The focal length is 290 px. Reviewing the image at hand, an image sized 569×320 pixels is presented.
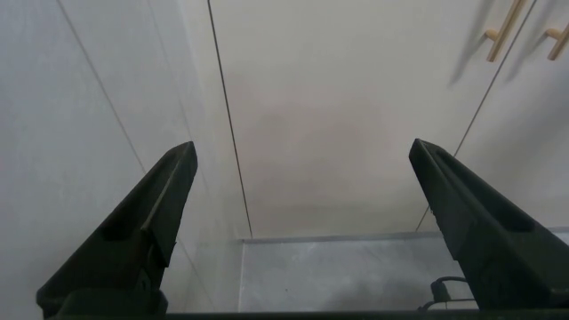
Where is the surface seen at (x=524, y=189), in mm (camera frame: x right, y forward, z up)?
(523, 622, -55)

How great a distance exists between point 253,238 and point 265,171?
26.1 cm

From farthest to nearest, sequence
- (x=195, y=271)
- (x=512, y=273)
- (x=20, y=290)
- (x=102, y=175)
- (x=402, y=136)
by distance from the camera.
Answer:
(x=402, y=136), (x=195, y=271), (x=102, y=175), (x=20, y=290), (x=512, y=273)

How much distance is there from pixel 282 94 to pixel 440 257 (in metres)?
0.604

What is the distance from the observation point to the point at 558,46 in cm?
36.3

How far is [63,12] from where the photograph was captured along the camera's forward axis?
14.7 cm

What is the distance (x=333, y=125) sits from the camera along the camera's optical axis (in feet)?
1.575

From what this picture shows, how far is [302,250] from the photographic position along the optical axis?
0.742 meters

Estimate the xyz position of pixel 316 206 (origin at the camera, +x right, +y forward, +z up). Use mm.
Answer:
(71, 637, -93)

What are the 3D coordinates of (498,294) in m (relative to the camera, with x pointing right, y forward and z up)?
(0.059, 0.078, -0.036)

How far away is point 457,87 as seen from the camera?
16.93 inches

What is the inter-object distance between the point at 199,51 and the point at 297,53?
13.1 centimetres

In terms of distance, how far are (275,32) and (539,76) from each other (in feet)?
1.279

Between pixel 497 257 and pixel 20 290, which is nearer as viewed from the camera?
pixel 497 257

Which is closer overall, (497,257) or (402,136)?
(497,257)

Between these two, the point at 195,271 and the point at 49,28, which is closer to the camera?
the point at 49,28

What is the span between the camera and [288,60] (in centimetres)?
39.6

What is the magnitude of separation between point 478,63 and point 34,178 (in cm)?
49.7

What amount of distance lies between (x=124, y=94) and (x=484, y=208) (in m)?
0.220

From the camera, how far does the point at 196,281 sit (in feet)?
1.206

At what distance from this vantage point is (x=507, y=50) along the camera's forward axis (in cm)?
38.5

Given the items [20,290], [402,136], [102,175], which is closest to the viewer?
[20,290]

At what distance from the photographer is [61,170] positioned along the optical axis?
14.3 centimetres
